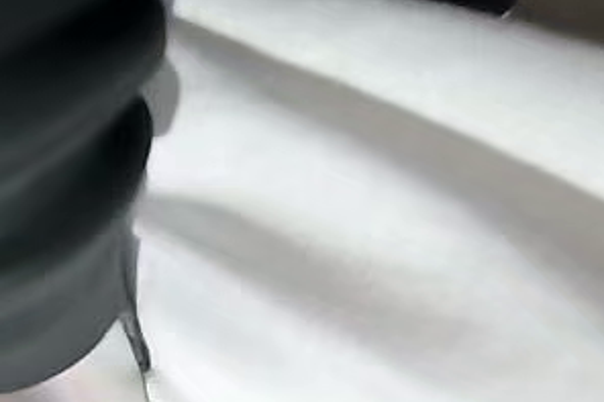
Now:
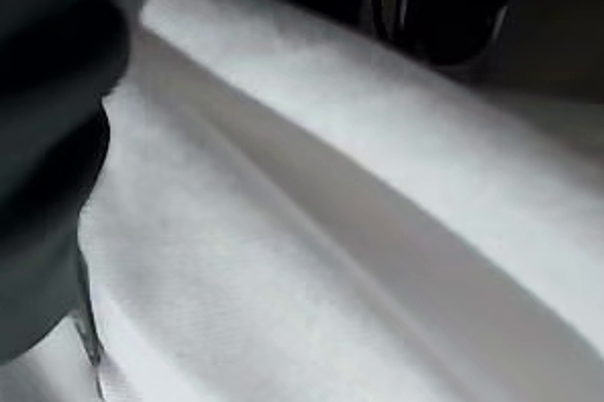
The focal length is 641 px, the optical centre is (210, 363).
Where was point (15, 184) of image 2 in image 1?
on the gripper
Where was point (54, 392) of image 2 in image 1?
moved
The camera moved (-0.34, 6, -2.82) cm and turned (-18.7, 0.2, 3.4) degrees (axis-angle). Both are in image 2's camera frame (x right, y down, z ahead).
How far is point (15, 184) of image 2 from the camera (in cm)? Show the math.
Match in image 1: it moves with the camera, so can't triangulate
Depth ~ 7.9 cm
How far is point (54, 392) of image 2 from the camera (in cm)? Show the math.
Match in image 1: it moved, so can't triangulate
Depth ~ 11.0 cm
